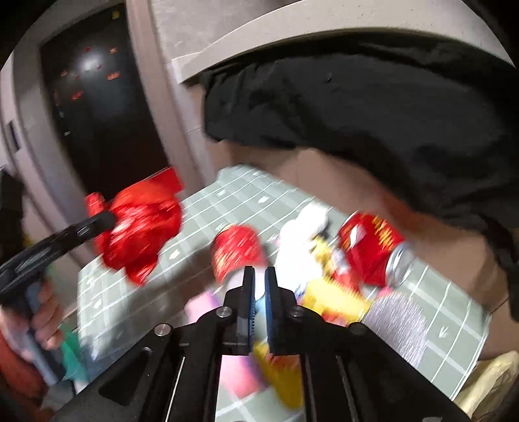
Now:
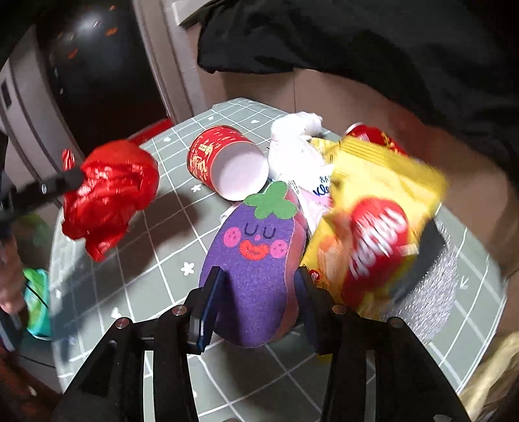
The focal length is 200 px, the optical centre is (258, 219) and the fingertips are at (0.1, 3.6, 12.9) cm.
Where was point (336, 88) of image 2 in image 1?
[336, 169]
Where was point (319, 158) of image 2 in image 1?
[320, 269]
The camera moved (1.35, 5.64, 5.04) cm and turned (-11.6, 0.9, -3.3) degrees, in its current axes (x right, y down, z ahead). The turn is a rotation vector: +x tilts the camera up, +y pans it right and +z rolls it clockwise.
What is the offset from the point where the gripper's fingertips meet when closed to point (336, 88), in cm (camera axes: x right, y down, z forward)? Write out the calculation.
Same point in image 1: (336, 169)
Lens distortion: too large to triangulate
Depth ≈ 21.9 cm
Right of the camera ≈ 11.0 cm
Down from the camera ≈ -18.4 cm
Offset = (right, down, depth) - fingertips = (11.0, -18.4, 21.9) - (0.1, 3.6, 12.9) = (10.9, -22.0, 9.0) cm
Would closing now pinch that exact spot? no
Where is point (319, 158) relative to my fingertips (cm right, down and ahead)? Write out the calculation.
Same point in image 1: (320, 269)
Lens distortion: too large to triangulate
Depth ≈ 16.8 cm
Right of the camera ≈ 5.5 cm
Down from the camera ≈ -5.5 cm
Offset = (right, down, depth) - fingertips = (5.5, -5.5, 16.8) - (0.1, 3.6, 12.9) = (5.4, -9.1, 3.9) cm
Would closing now pinch that exact spot? no
